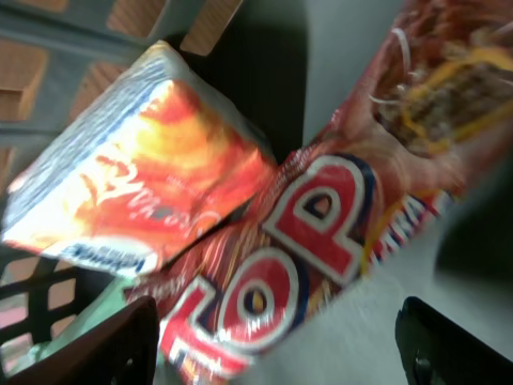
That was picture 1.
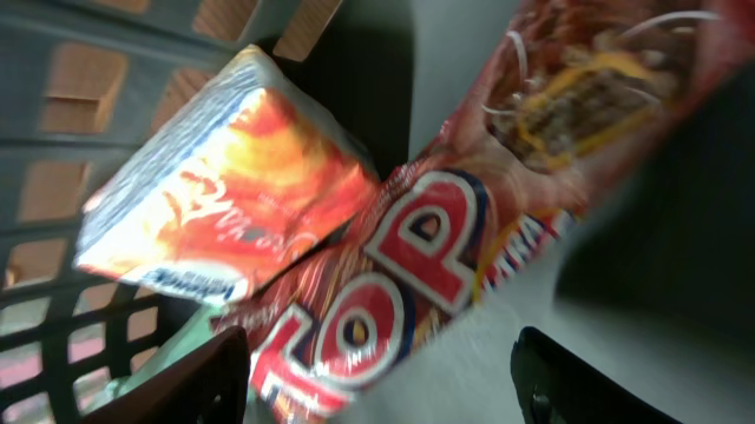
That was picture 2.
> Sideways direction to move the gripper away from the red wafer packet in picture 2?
Left
